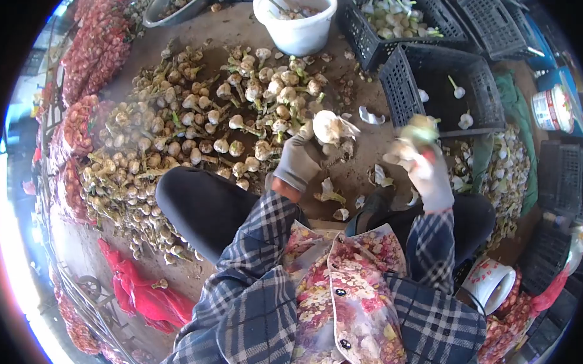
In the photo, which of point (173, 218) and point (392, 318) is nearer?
point (392, 318)

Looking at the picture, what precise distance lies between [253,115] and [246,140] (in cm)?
9.5

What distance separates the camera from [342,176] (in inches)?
27.09

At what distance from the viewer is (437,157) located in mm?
255

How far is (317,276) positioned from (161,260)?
104.2 centimetres

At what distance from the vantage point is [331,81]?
26.16 inches

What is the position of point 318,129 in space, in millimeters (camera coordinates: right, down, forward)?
(45, -87, 315)

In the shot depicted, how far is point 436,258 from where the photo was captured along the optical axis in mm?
257

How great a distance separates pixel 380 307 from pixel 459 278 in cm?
58.7

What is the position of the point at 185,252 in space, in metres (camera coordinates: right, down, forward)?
(-0.516, 0.337, 0.811)

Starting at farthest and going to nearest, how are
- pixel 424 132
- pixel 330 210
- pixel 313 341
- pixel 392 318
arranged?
pixel 330 210 > pixel 424 132 > pixel 392 318 > pixel 313 341

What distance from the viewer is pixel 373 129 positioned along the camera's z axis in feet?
2.15

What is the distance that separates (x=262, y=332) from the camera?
14.2 cm

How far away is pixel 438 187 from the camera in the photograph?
10.17 inches

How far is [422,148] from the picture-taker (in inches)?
10.05

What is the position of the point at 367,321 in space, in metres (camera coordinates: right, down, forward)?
(0.089, 0.166, 0.179)

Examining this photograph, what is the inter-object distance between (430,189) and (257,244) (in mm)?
313

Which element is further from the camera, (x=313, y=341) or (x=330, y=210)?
(x=330, y=210)

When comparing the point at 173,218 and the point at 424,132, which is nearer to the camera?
the point at 424,132

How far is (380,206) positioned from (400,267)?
0.27m

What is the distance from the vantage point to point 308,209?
2.309ft

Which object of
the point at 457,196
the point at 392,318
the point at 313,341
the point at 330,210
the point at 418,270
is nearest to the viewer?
the point at 313,341

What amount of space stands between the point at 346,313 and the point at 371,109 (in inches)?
26.68
